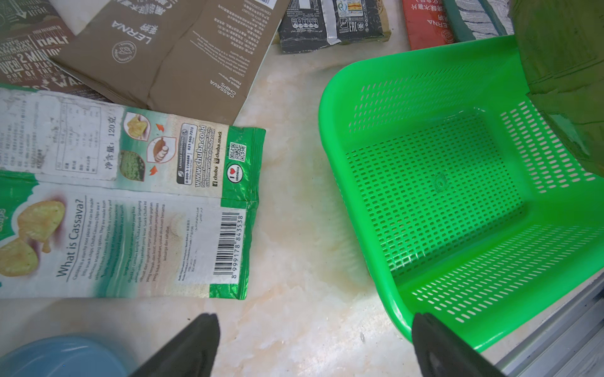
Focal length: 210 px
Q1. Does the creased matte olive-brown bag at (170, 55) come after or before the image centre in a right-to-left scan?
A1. after

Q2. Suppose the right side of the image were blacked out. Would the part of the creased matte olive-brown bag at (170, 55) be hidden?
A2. no

